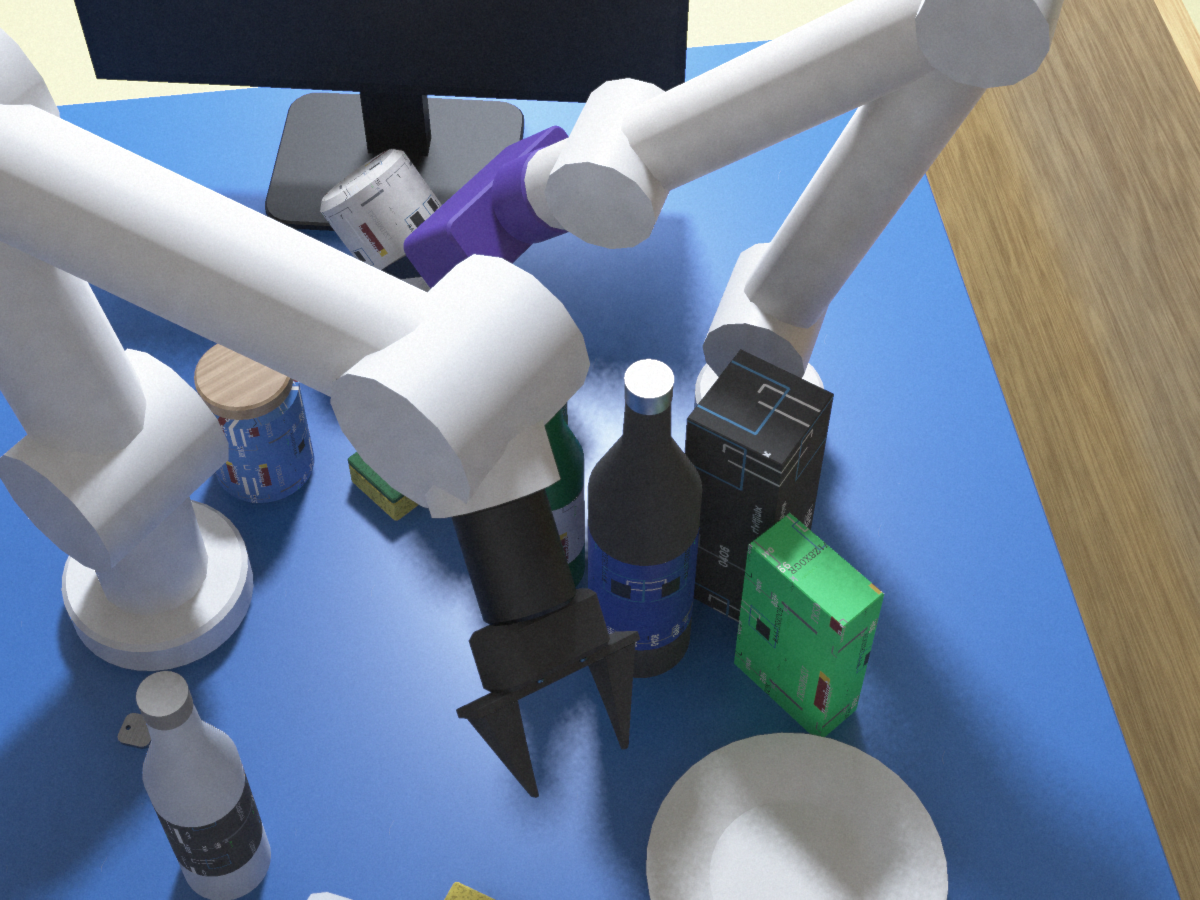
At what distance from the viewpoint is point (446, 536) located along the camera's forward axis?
1.393 meters

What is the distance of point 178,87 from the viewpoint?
2.903m

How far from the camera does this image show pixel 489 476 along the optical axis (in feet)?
3.349

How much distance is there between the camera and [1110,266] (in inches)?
56.26

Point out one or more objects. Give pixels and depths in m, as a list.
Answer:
- box (752, 466): 1.192 m

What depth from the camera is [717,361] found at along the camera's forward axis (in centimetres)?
135.8

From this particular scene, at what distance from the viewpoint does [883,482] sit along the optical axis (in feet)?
4.674

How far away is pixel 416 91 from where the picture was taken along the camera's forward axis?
1.555 m

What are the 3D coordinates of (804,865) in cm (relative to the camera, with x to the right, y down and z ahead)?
(13.9, 28.3, 122.6)

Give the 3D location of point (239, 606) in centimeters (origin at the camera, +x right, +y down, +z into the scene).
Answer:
(-26.6, 11.6, 132.9)

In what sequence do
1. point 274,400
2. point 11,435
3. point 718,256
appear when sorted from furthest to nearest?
1. point 718,256
2. point 11,435
3. point 274,400

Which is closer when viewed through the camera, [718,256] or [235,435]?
[235,435]

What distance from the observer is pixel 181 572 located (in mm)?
1289

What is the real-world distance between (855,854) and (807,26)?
554mm

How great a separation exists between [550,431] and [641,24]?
431mm

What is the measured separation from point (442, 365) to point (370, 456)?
0.095m

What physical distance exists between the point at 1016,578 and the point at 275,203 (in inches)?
28.25

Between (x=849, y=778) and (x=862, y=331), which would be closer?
(x=849, y=778)
